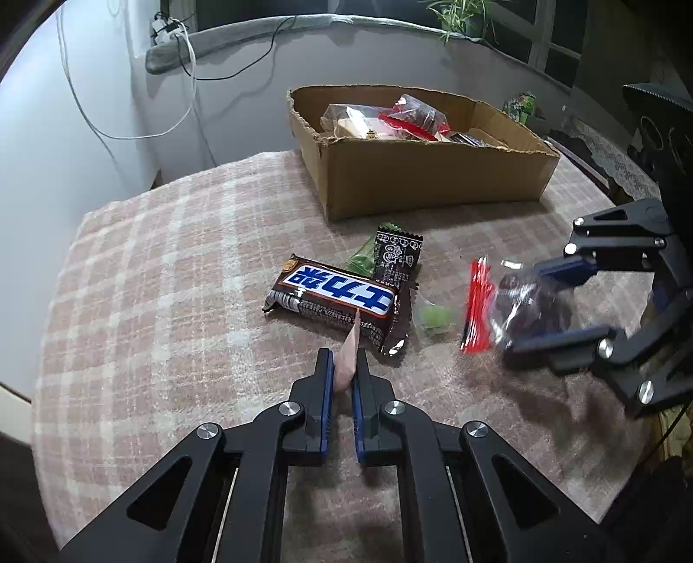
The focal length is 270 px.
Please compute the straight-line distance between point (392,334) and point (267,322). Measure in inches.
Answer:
roughly 2.6 in
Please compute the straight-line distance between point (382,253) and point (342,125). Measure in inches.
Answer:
roughly 5.3 in
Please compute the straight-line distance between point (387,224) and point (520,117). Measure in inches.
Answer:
roughly 36.4 in
